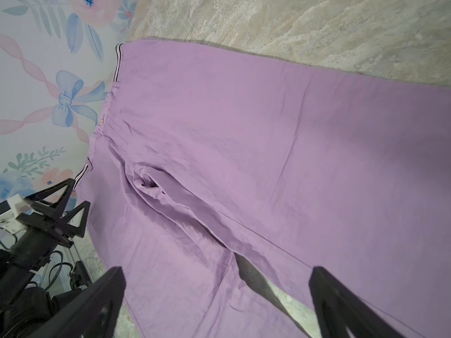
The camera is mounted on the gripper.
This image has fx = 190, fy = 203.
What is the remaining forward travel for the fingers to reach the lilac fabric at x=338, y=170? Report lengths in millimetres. 114 millimetres forward.
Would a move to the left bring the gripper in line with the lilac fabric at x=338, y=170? No.
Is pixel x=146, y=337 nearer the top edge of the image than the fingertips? No.
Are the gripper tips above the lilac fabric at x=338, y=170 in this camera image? No.
